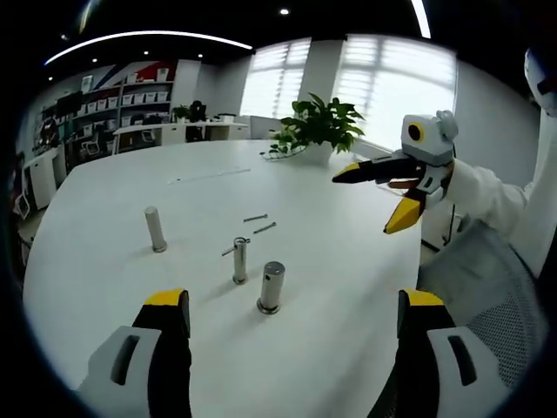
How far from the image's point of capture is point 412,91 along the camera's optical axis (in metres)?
1.572

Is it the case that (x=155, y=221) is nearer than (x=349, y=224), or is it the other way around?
(x=155, y=221)

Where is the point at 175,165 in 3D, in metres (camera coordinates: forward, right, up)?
(0.535, -0.401, 0.163)

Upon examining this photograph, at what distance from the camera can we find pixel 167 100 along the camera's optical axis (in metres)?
3.258

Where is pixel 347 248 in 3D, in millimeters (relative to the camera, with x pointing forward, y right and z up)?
(321, 104, -65)

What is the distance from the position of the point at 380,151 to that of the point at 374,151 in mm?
84

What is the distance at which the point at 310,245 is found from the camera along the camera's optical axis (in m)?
0.311

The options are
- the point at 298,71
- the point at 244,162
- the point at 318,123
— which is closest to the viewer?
the point at 244,162

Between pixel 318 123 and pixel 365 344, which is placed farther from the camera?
pixel 318 123

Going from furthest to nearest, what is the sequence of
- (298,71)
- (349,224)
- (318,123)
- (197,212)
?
(298,71) > (318,123) > (349,224) > (197,212)

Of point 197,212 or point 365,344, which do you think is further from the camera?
point 197,212

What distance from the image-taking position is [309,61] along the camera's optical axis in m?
2.288

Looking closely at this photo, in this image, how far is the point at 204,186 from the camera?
0.432m

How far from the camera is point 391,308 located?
207mm

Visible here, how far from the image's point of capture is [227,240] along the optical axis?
27.6 centimetres

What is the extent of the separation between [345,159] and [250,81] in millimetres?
3555

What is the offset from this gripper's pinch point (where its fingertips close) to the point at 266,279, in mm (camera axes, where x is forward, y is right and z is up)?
(45, -26, -3)

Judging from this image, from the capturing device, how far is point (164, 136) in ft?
6.737

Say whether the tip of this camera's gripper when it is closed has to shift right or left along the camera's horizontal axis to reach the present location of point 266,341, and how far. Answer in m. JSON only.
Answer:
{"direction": "left", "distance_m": 0.028}

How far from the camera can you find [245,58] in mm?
3217

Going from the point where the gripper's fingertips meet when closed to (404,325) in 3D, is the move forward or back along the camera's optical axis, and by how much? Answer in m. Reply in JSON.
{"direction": "back", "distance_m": 0.050}

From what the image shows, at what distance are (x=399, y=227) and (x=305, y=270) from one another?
14.6 centimetres

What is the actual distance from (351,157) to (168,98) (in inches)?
186.04

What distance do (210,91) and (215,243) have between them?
5.639 meters

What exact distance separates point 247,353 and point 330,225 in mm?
298

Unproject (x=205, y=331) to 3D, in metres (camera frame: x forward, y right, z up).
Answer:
(0.143, -0.086, -0.120)

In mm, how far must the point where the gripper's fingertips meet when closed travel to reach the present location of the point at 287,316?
89
